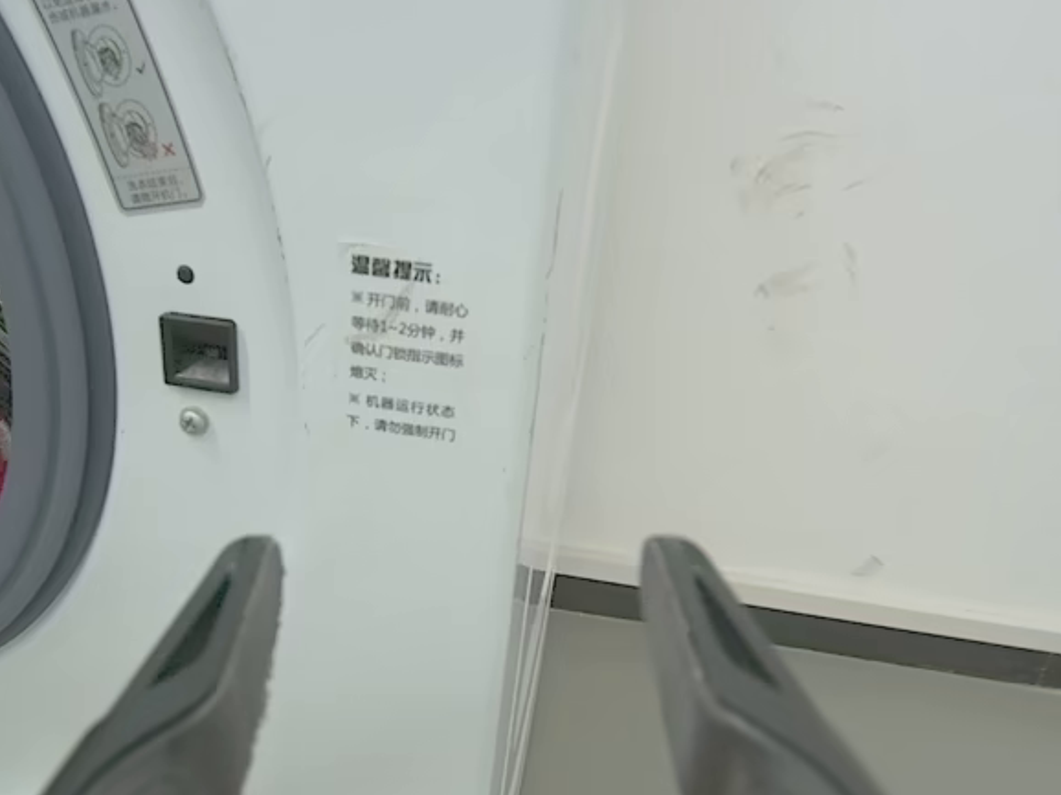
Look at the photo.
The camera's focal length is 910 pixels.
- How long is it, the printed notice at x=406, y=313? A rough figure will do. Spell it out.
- Five centimetres.
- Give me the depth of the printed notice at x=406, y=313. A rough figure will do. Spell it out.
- Twenty-two centimetres.
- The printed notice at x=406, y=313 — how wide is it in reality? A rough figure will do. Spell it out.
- Three centimetres.
